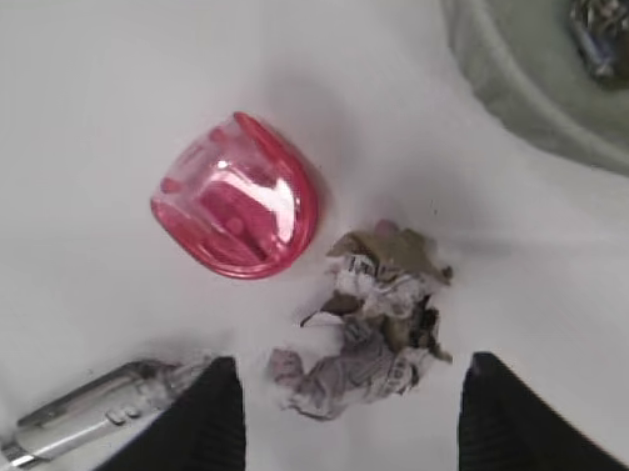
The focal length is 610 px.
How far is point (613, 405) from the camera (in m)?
0.17
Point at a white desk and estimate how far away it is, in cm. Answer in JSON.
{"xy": [103, 80], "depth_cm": 17.3}
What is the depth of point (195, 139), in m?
0.17
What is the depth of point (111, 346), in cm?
18.0
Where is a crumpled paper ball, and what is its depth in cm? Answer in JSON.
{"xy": [364, 330], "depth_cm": 16.0}
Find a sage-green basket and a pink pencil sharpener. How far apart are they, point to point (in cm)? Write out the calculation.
Sage-green basket: at (514, 86), depth: about 16.5 cm
Pink pencil sharpener: at (236, 195), depth: about 15.9 cm
Difference across the image: about 7.9 cm
Depth difference = 16.5 - 15.9 = 0.6 cm
Total distance = sqrt(difference across the image^2 + depth difference^2) = sqrt(7.9^2 + 0.6^2) = 7.9 cm
